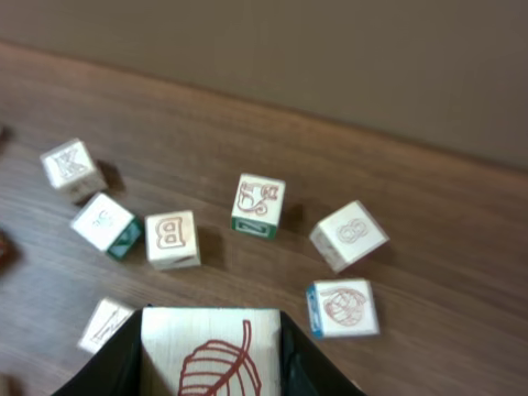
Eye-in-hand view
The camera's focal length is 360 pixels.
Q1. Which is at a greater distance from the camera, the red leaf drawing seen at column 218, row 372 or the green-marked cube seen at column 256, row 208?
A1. The green-marked cube

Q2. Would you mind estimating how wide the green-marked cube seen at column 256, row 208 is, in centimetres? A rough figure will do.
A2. About 3 centimetres

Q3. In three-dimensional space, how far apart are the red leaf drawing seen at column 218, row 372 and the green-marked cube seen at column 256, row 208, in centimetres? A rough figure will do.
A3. About 15 centimetres

